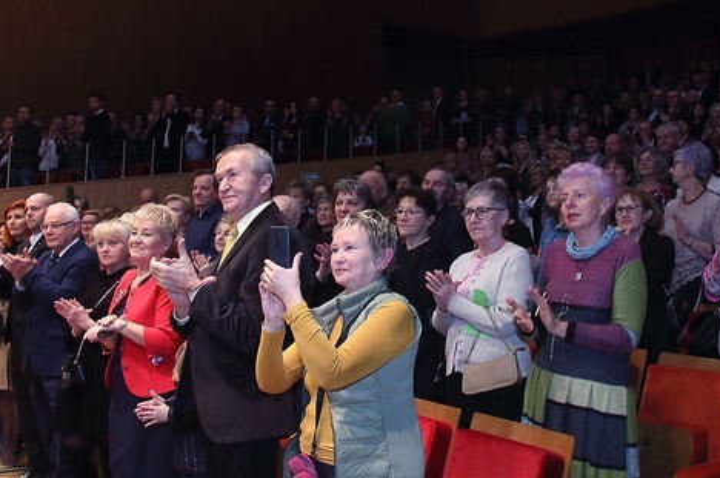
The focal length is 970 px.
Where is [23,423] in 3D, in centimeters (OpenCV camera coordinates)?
(-141, 77, 420)

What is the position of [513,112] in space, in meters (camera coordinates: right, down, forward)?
(1.74, -1.43, 10.90)

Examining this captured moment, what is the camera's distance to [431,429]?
2.52 m

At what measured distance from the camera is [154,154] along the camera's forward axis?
30.9ft

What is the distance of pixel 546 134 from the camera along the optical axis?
28.0 feet

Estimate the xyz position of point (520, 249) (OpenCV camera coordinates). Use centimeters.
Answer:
(44, 3, 263)

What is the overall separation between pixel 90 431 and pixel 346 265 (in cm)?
167

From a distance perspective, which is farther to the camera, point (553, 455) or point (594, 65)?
point (594, 65)

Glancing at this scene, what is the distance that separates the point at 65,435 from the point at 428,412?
147 centimetres

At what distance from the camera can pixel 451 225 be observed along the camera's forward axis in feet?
12.5

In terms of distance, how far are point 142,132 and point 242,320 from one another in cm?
777

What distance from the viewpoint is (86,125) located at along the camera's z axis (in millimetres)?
9089

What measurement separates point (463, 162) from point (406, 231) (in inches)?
179

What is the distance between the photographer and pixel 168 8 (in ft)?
36.9

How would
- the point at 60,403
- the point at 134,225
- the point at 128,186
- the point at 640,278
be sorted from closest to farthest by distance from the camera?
the point at 640,278 → the point at 134,225 → the point at 60,403 → the point at 128,186

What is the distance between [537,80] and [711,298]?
41.0 ft

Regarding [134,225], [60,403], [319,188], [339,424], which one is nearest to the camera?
[339,424]

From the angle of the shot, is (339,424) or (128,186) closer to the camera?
(339,424)

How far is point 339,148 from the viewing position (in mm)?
10265

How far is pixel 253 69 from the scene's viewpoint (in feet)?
39.9

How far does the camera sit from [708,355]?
121 inches

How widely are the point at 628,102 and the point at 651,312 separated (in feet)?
19.5

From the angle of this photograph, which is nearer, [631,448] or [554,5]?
[631,448]
